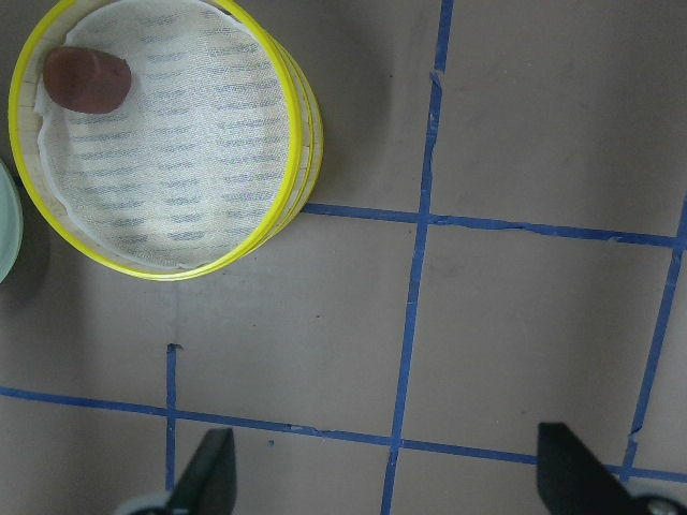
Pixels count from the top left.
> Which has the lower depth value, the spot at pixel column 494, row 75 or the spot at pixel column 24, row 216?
The spot at pixel column 494, row 75.
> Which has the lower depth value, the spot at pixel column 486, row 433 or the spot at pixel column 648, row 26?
The spot at pixel column 648, row 26.
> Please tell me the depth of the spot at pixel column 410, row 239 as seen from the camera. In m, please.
0.48 m.
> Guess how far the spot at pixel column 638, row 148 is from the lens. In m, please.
0.44 m.
